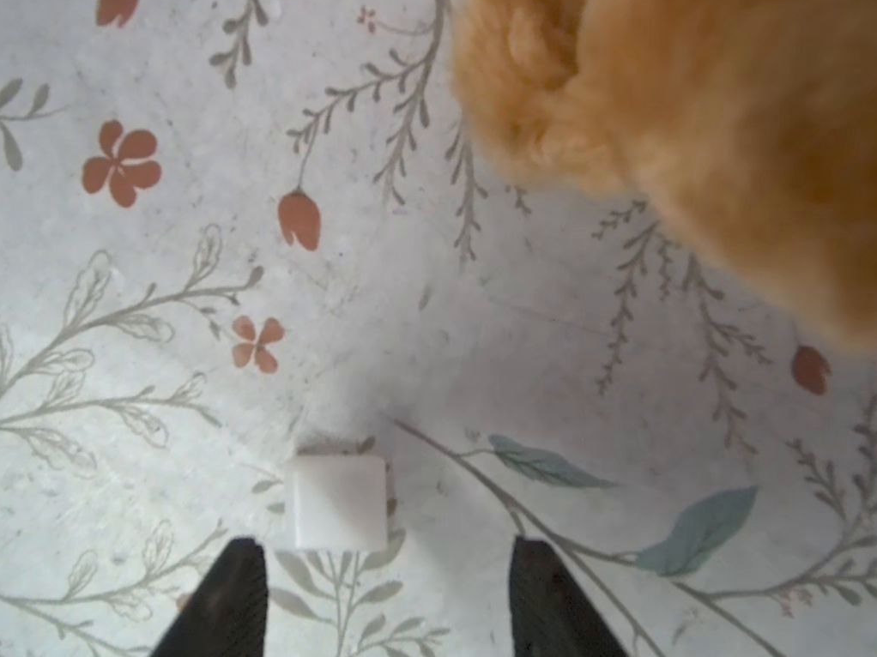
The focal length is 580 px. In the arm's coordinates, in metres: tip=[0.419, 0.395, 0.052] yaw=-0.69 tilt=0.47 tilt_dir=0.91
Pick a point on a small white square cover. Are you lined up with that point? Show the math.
Small white square cover: at (340, 501)
Spot straight below the gripper: (392, 501)
Gap right in the image ≈ -0.011 m
Gap up in the image ≈ 0.000 m
Image right, in the arm's axes = (cos(yaw), sin(yaw)) = (cos(-0.69), sin(-0.69)) = (0.771, -0.637)
Image up, in the arm's axes = (-sin(yaw), cos(yaw)) = (0.637, 0.771)
Move = gap right × image right + gap up × image up = -0.011 × (0.771, -0.637) + 0.000 × (0.637, 0.771) = (-0.008, 0.007) m
Target = tip + move = (0.419, 0.395) + (-0.008, 0.007) = (0.411, 0.402) m
Distance to move = √((-0.008)² + 0.007²) = 0.011 m
Lined up (within 0.02 m)? 0.011 < 0.02, so yes
